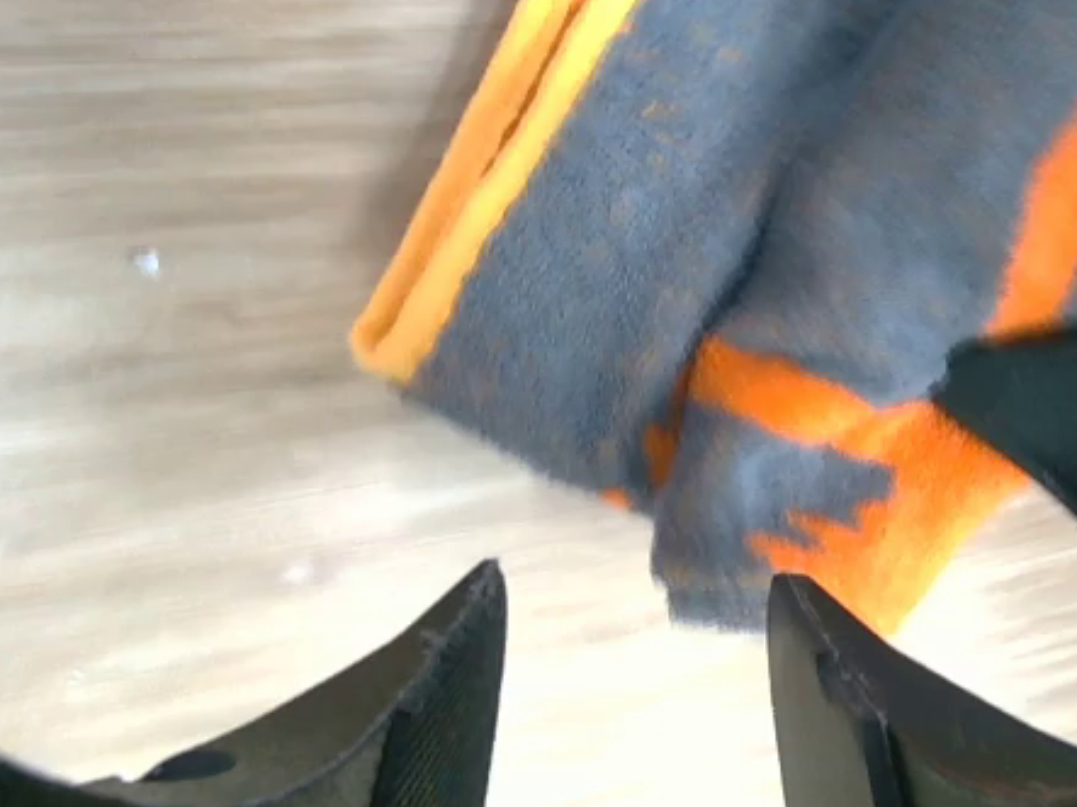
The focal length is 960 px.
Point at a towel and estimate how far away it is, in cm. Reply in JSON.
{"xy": [796, 139], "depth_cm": 16.5}
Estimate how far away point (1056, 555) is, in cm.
26.0
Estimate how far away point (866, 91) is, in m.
0.157
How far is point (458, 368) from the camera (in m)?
0.160
